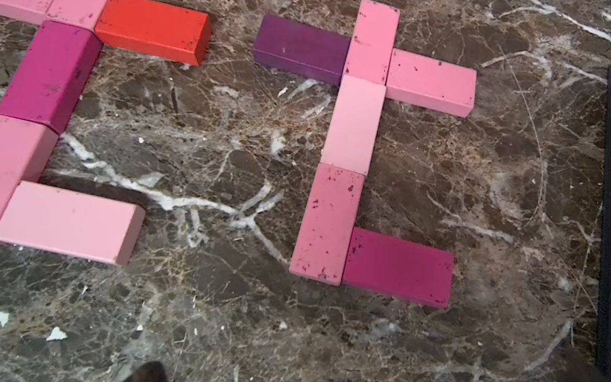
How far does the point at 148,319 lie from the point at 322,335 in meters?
0.091

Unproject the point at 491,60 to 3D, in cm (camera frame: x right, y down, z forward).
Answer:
(14.0, -9.1, 26.9)

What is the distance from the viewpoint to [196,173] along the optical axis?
243 millimetres

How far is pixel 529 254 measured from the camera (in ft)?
0.763

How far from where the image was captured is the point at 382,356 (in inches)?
8.58

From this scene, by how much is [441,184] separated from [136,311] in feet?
0.613

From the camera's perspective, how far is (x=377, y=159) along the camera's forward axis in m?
0.248

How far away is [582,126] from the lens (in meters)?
0.256

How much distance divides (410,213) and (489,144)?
0.075 meters

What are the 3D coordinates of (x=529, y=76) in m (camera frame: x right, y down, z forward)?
(0.169, -0.080, 0.266)

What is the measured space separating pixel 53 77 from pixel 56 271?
0.102 metres

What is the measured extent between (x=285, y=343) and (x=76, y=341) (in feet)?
0.339

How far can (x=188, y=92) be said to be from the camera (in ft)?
0.842

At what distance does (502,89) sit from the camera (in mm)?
263

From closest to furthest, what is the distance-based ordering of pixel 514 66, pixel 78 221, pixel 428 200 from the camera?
pixel 78 221 → pixel 428 200 → pixel 514 66

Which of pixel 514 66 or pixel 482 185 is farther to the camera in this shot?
pixel 514 66

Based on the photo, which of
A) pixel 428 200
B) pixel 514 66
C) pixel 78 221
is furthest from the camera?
pixel 514 66

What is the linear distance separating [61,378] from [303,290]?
4.77 inches

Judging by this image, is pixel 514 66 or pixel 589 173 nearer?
pixel 589 173

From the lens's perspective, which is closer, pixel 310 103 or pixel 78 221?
pixel 78 221

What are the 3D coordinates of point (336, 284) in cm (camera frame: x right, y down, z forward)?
(1.9, 4.7, 21.8)

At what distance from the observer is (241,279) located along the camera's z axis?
22.8 centimetres

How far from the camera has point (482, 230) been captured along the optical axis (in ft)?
0.775
